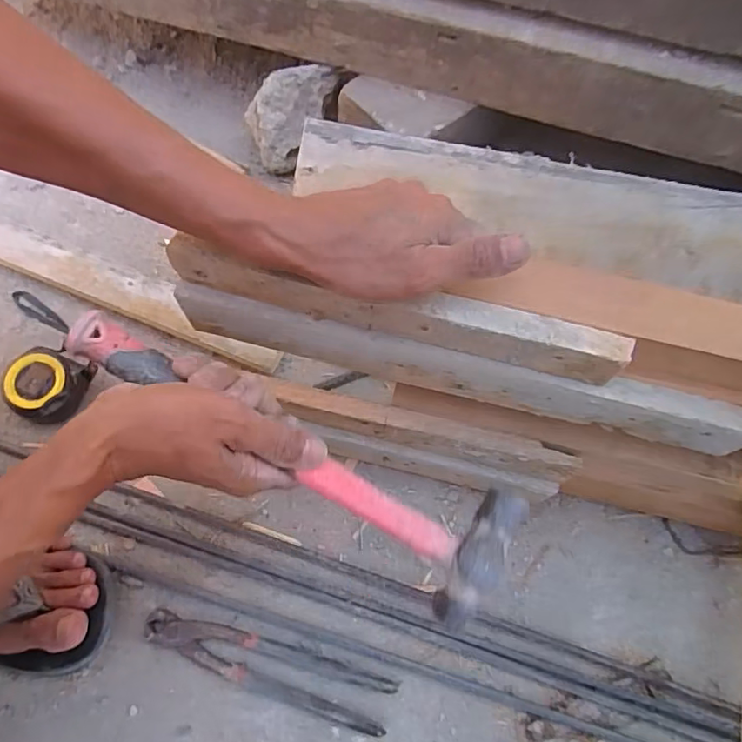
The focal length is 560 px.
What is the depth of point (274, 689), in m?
0.482
